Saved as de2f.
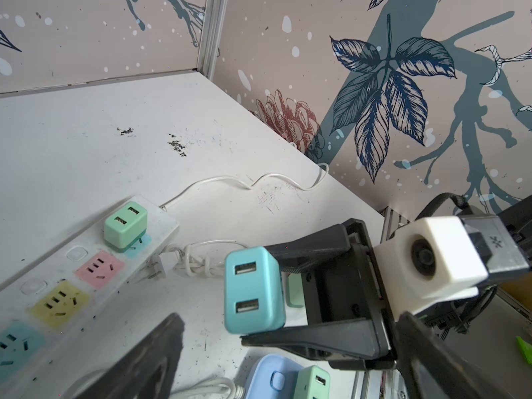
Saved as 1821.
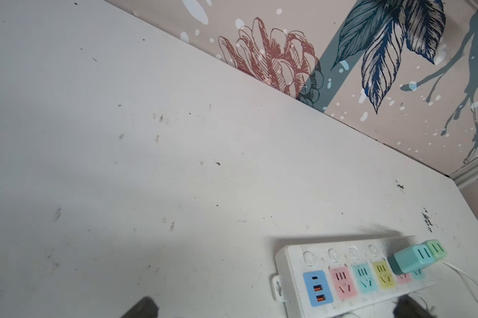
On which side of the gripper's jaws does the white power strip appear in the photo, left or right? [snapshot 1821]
Right.
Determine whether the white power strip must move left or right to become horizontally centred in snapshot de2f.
Right.
